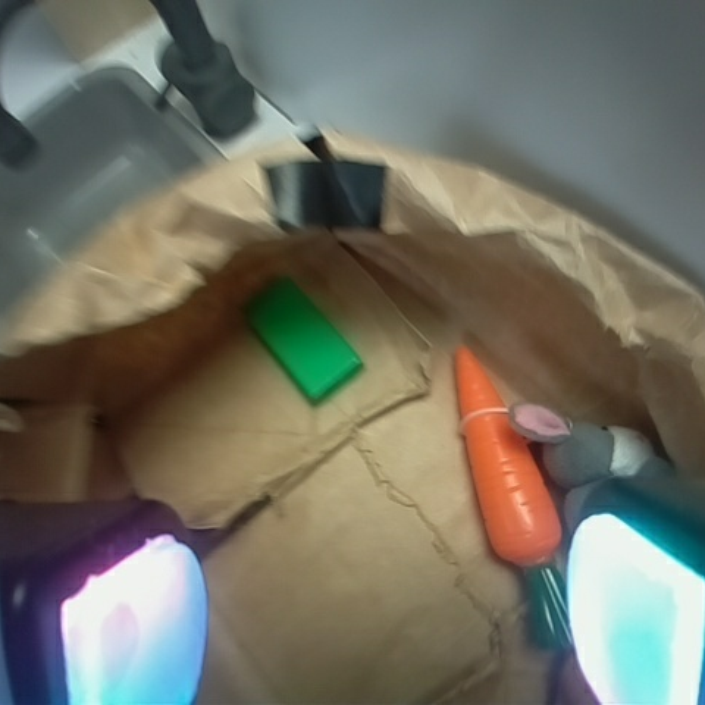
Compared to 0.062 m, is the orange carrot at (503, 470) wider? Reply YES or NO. NO.
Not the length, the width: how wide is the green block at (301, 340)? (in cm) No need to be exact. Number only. 3
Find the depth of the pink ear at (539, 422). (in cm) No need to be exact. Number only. 18
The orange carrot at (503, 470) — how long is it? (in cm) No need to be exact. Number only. 9
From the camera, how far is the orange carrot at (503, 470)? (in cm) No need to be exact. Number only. 20
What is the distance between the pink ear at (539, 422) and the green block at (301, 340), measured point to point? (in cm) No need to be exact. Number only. 11
